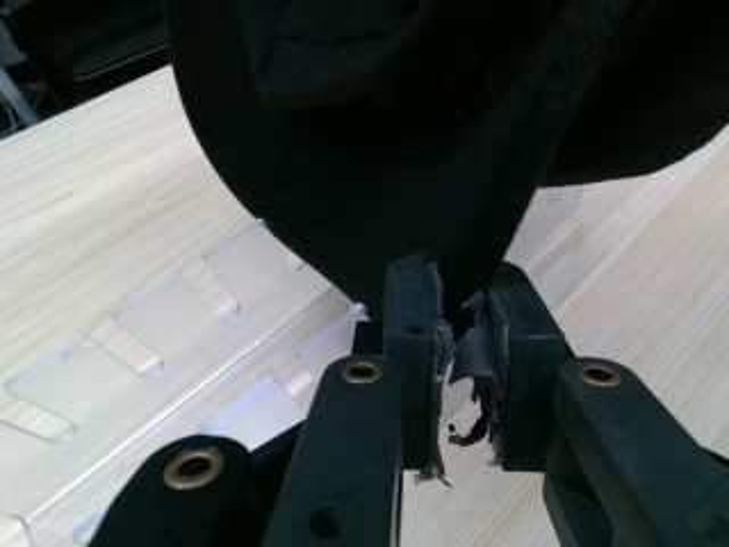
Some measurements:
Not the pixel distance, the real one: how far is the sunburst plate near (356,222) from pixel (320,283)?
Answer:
This image doesn't seem to have a sunburst plate in it.
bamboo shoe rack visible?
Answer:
no
How far off is the rack near (156,343) from whoever took this picture?
Answer:
Along the camera's viewing axis, the rack near (156,343) is 208 millimetres out.
distance from camera to pixel (397,388)?
Answer:
Pixel (397,388) lies at roughly 69 millimetres from the camera.
Estimate how far from the lens pixel (561,272) is.
Answer:
Pixel (561,272) sits 257 millimetres from the camera.
